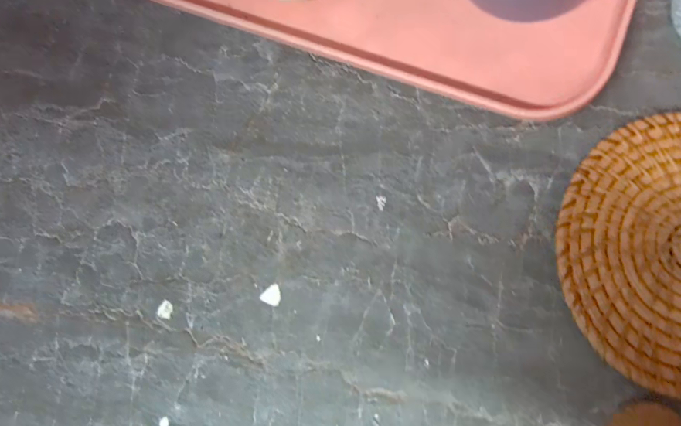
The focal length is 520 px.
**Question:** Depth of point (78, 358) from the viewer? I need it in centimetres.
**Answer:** 26.8 centimetres

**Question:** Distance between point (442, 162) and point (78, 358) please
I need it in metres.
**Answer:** 0.177 metres

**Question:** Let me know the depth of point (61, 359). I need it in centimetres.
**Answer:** 27.1 centimetres

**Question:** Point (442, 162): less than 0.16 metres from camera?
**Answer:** nope

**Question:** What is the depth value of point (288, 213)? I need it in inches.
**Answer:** 9.8 inches

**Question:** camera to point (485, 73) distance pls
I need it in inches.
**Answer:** 8.9 inches

